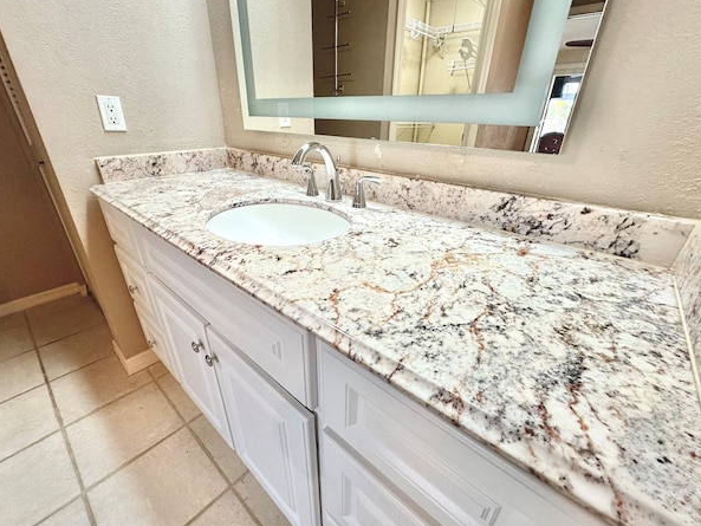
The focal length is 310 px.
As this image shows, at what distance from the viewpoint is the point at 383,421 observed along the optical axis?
402 millimetres

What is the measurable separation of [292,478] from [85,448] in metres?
0.93

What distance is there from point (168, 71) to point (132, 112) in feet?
0.68

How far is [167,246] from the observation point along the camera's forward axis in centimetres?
76

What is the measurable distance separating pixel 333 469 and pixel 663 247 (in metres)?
0.69

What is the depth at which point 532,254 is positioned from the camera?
60 centimetres

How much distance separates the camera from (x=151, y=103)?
44.7 inches

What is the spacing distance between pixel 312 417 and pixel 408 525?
0.20m

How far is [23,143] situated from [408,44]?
2.02m

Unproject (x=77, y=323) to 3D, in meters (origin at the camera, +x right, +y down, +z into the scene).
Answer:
(-1.53, 0.34, 1.71)

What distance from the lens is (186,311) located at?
2.68 ft

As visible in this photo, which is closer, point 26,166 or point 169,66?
point 169,66

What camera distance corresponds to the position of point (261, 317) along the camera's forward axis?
53 cm

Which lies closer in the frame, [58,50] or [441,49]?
[441,49]

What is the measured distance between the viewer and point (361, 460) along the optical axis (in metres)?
0.48

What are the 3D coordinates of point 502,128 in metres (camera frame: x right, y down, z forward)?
(0.33, -0.29, 0.67)

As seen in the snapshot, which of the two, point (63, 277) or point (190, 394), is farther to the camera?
point (63, 277)

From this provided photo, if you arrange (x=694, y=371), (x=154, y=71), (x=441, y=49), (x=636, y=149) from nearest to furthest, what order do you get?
(x=694, y=371), (x=636, y=149), (x=441, y=49), (x=154, y=71)

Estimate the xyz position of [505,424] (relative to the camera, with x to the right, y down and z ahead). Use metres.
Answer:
(0.14, 0.14, 0.28)

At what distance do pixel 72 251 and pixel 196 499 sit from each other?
1.74 metres

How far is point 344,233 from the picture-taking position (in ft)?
2.28

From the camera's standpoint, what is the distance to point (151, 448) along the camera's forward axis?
1104 millimetres

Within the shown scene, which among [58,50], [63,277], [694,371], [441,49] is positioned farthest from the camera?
[63,277]
